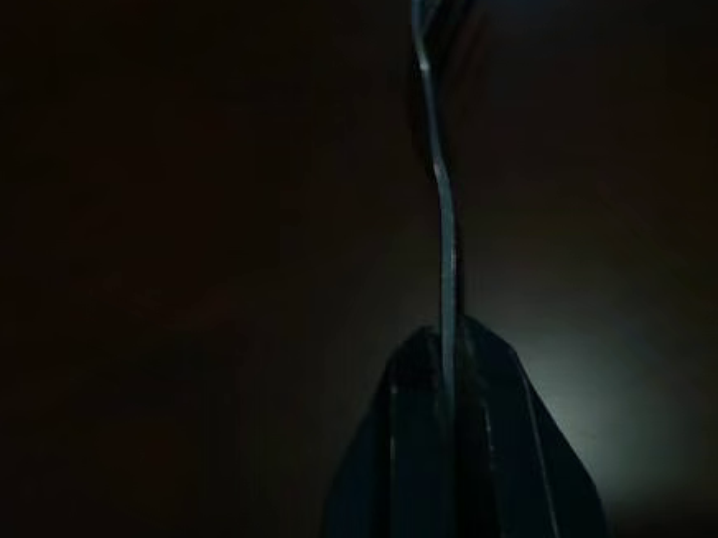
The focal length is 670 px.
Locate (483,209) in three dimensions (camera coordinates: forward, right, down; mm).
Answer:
(114, 21, -10)

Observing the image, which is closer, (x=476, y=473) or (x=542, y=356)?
(x=476, y=473)

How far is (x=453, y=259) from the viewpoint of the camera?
11.2cm

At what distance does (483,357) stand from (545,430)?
0.015m

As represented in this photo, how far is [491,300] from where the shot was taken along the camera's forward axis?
10.9 centimetres

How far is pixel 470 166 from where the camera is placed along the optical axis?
11.8 centimetres

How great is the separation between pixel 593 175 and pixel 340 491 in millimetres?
69

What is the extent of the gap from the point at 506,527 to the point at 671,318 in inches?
2.00

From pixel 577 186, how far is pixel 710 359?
3.4 cm

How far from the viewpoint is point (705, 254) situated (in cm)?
10.2

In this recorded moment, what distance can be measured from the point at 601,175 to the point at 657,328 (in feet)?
0.089

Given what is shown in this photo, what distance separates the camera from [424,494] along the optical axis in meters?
0.070

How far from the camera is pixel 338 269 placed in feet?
0.379

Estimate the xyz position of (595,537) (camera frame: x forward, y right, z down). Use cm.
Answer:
(6.5, 2.3, 2.6)

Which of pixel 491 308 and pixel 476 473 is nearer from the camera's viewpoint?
pixel 476 473

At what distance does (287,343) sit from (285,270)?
13 millimetres

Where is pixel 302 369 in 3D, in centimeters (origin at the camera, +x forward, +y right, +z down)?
(11.1, -0.9, 1.6)

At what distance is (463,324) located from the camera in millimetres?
99

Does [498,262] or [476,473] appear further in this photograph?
[498,262]

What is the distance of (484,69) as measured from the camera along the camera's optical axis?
0.404 ft

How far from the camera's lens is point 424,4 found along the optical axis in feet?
0.418
